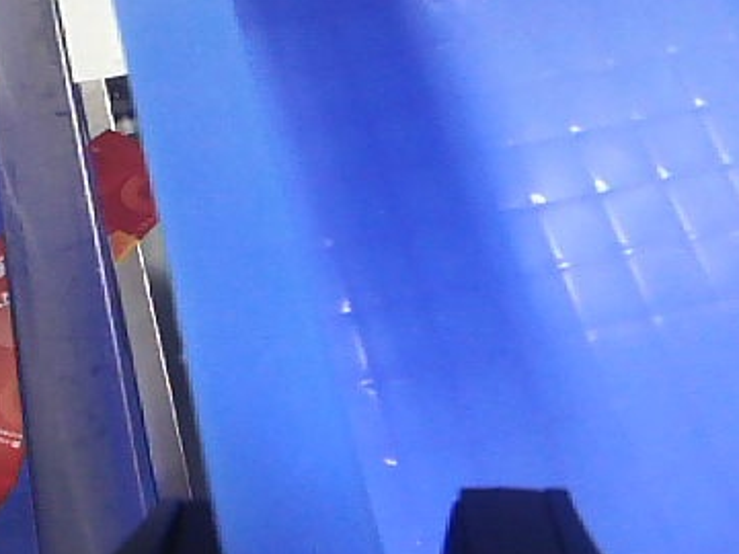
Let me know whether the blue bin near (696, 230) is farther from the camera than 0.5 m. Reply YES or NO.
Answer: NO
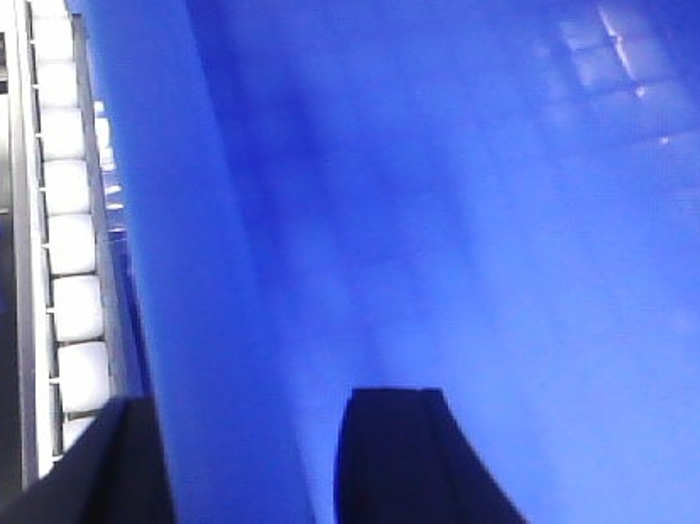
Let me know whether the blue bin near (499, 262) is farther from the camera than 0.4 m. Reply YES or NO.
Answer: NO
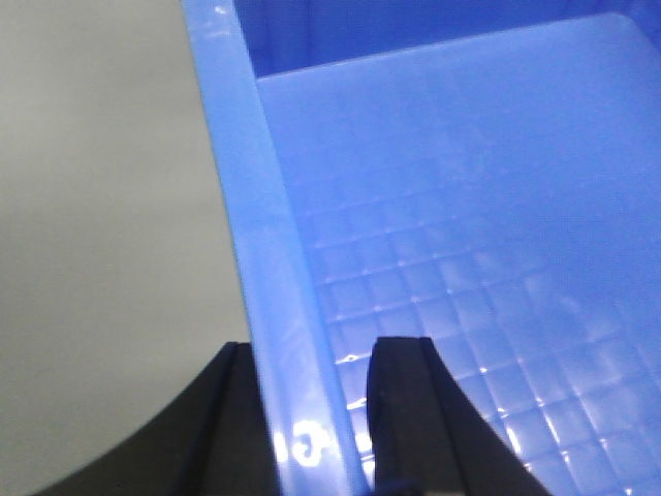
Let me know whether the blue bin near (465, 206) is farther from the camera than 0.1 m. Reply YES or NO.
Answer: YES
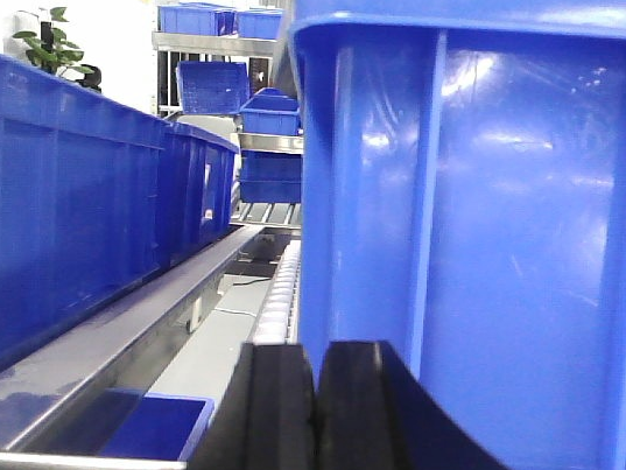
Let me know whether the blue bin near (507, 231) is farther from the camera than 0.4 m. Reply YES or NO.
Answer: NO
